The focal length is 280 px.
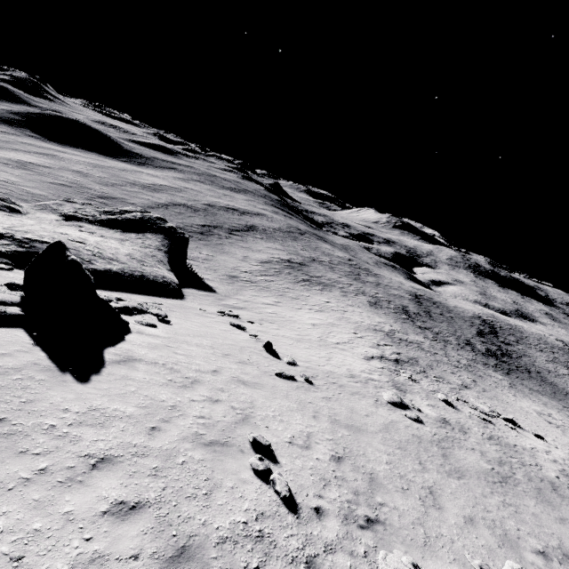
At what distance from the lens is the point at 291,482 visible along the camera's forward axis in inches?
269

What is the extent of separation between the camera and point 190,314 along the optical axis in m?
20.0

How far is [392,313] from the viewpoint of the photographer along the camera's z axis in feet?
156

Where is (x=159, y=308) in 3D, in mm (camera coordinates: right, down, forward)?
(-8150, 1537, 18562)

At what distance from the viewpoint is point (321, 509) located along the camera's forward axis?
20.9ft

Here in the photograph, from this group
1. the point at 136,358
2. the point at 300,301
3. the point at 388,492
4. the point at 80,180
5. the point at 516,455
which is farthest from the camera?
the point at 80,180

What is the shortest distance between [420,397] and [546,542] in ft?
32.1

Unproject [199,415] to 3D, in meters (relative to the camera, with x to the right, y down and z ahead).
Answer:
(-2.34, 3.61, 7.82)

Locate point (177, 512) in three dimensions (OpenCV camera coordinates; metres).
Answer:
(-1.84, 3.91, 4.88)

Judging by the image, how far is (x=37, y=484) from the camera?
4371 mm

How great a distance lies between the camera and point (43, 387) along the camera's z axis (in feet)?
20.9

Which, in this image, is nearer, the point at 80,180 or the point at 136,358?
the point at 136,358

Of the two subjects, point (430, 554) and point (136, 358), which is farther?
point (136, 358)

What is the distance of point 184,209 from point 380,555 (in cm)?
7262

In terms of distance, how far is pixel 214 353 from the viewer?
13102 mm

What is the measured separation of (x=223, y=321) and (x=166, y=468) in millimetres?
15333

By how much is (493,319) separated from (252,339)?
7955 cm

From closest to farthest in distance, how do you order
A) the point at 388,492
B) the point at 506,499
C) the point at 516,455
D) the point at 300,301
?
1. the point at 388,492
2. the point at 506,499
3. the point at 516,455
4. the point at 300,301

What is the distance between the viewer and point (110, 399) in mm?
6930

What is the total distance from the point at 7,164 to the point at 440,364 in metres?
79.5

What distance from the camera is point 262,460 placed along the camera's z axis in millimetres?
6949

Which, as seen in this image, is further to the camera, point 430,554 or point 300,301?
point 300,301

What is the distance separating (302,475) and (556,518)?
10.4m
